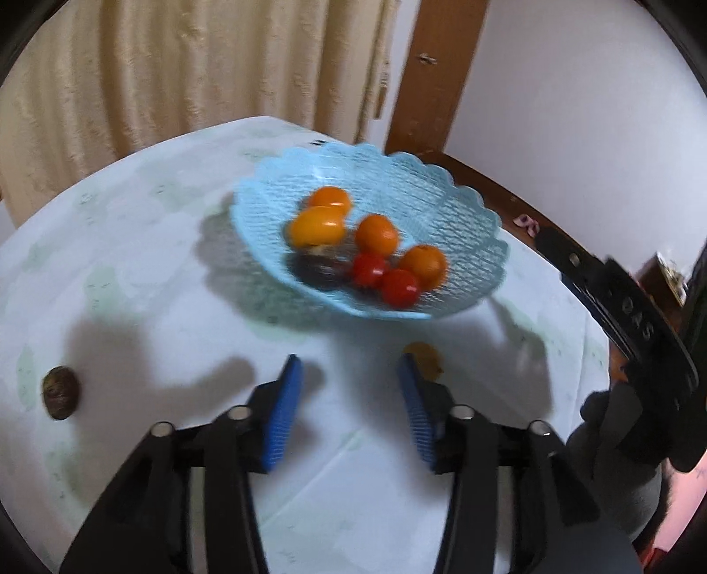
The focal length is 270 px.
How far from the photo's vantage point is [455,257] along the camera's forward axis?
0.225 m

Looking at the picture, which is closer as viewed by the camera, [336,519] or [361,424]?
[336,519]

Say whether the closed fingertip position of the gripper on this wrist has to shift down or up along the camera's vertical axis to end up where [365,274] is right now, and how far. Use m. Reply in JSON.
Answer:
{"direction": "up", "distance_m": 0.046}

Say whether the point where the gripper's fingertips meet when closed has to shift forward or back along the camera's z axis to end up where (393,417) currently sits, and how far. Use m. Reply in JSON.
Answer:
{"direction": "forward", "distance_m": 0.021}

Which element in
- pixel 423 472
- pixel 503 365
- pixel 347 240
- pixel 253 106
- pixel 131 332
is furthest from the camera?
pixel 253 106

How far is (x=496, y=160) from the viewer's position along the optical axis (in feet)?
6.163

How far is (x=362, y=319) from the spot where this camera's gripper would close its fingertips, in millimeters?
65

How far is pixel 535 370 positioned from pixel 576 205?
234.9 cm

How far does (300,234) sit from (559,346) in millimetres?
262

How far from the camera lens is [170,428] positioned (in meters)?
0.063

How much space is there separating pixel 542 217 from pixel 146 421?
2603 mm

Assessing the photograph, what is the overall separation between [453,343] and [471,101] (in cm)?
240.1

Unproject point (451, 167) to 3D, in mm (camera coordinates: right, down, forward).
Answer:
(922, -1133, 2181)

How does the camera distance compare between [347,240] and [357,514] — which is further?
[347,240]

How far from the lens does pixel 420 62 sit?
42.33 inches

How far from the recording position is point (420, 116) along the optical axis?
1487 millimetres

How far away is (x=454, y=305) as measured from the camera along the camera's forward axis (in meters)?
0.160

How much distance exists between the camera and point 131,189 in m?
0.255

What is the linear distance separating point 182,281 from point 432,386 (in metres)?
0.195

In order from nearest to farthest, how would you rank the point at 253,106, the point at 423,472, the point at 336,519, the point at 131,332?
the point at 336,519 → the point at 423,472 → the point at 131,332 → the point at 253,106

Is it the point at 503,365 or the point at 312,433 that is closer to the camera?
the point at 312,433

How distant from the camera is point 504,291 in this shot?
0.237 metres

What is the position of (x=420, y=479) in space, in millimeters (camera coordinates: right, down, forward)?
(41, 111, 127)

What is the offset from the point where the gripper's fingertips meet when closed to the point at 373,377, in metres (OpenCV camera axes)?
(0.015, 0.020, 0.036)

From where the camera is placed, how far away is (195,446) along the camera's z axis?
0.063 metres

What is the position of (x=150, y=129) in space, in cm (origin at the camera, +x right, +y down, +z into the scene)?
(-49.6, -40.3, 44.7)

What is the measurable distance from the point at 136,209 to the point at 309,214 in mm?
224
